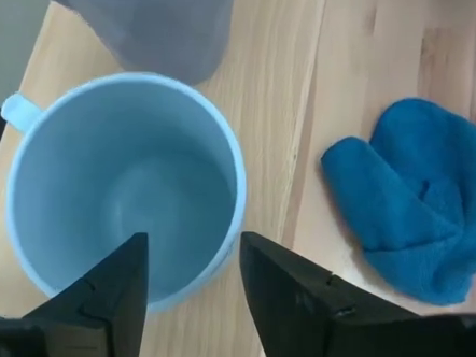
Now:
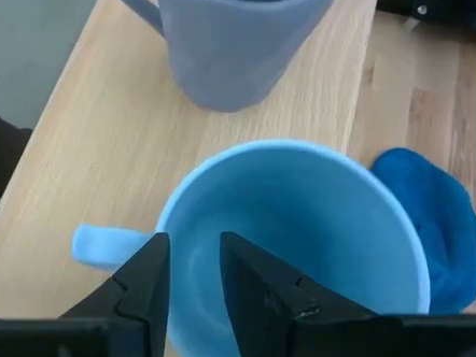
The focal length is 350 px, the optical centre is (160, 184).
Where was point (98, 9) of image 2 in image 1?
[50, 13]
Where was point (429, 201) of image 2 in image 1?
[443, 154]
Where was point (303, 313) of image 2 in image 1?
on the gripper
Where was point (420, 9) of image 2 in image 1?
out of view
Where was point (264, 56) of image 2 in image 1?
[177, 32]
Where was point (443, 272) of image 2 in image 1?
[456, 231]
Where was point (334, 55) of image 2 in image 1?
[289, 13]
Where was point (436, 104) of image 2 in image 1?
[453, 42]
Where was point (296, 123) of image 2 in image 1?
[249, 93]
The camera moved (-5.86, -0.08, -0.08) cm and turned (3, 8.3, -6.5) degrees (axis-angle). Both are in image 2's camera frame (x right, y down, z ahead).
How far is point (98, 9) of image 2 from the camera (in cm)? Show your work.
In image 1: (50, 13)
Lens distortion: small
Corrected for the turn = (50, 13) rotated by (-3, -8.3, 6.5) degrees = (15, 12)
Disparity in x = 15 − 98 = -83 px
Pixels from centre = 15 − 160 = -145 px
Depth = (focal length × move right − pixels from centre × move ahead) / disparity = (350 × (-5.86) − (-145) × (-0.08)) / (-83) = (-2051 − 11.6) / (-83) = -2062.6 / (-83) = 24.9 cm
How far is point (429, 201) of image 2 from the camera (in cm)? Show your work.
In image 1: (443, 154)
Lens distortion: small
Corrected for the turn = (443, 154) rotated by (-3, -8.3, 6.5) degrees = (368, 201)
Disparity in x = 368 − 429 = -61 px
Pixels from centre = 368 − 160 = 208 px
Depth = (focal length × move right − pixels from centre × move ahead) / disparity = (350 × (-5.86) − 208 × (-0.08)) / (-61) = (-2051 − (-16.64)) / (-61) = -2034.36 / (-61) = 33.4 cm
